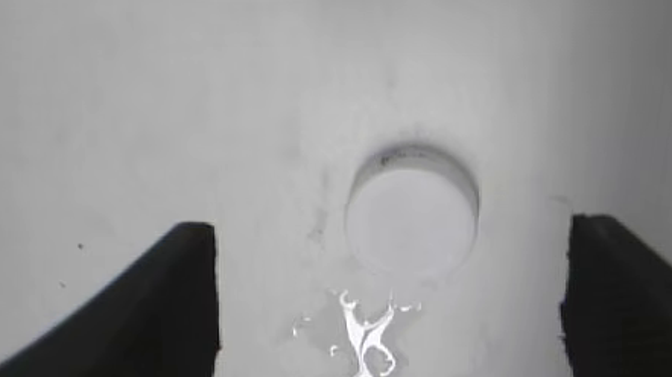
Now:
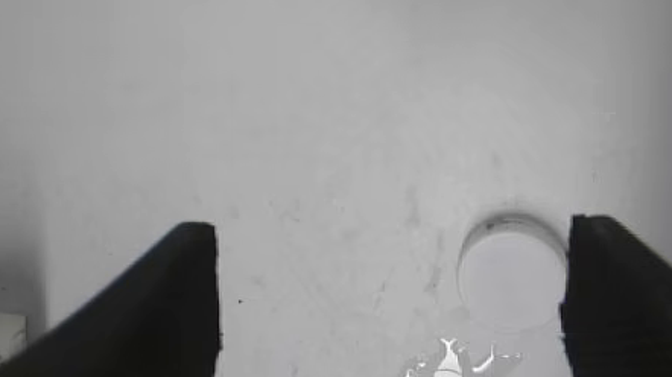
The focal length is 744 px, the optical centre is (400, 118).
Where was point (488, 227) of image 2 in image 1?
[383, 161]
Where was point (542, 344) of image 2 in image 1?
[446, 294]
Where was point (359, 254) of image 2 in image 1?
[228, 196]
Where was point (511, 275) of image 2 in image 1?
[409, 219]
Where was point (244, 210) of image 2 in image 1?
[81, 144]
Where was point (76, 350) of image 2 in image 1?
on the gripper
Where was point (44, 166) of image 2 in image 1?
out of view
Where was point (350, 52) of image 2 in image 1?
out of view
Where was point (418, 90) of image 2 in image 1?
out of view
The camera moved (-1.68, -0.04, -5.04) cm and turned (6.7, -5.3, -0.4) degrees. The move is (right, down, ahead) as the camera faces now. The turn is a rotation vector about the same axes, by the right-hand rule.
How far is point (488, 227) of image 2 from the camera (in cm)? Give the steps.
Same point in image 1: (383, 161)
Lens distortion: small
Without the rotation = (383, 161) rotated by (-6.7, 5.3, 0.4) degrees = (452, 250)
Shift in x = 452 - 488 = -36 px
Pixels from centre = 452 - 400 = 52 px
Depth = (focal length · move right - pixels from centre · move ahead) / shift = (744 · (-1.68) - 52 · (-5.04)) / (-36) = (-1249.92 - (-262.08)) / (-36) = -987.84 / (-36) = 27.4 cm
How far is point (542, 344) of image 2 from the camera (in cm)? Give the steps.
Same point in image 1: (446, 294)
Lens distortion: small
Without the rotation = (446, 294) rotated by (-6.7, 5.3, 0.4) degrees = (517, 392)
Shift in y = 392 - 344 = 48 px
Pixels from centre = 392 - 118 = 274 px
Depth = (focal length · move down - pixels from centre · move ahead) / shift = (744 · (-0.04) - 274 · (-5.04)) / 48 = (-29.76 - (-1380.96)) / 48 = 1351.2 / 48 = 28.2 cm
